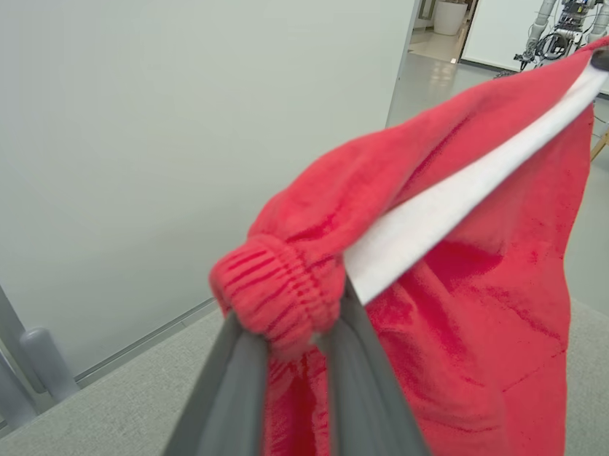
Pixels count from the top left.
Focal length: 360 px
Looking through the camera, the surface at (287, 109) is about 737 millimeters away.
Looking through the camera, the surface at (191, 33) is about 508 millimeters away.
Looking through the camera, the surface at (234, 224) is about 792 millimeters away.
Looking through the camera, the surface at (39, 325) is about 559 millimeters away.
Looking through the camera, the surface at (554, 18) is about 2556 millimeters away.
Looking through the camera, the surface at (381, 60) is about 904 millimeters away.
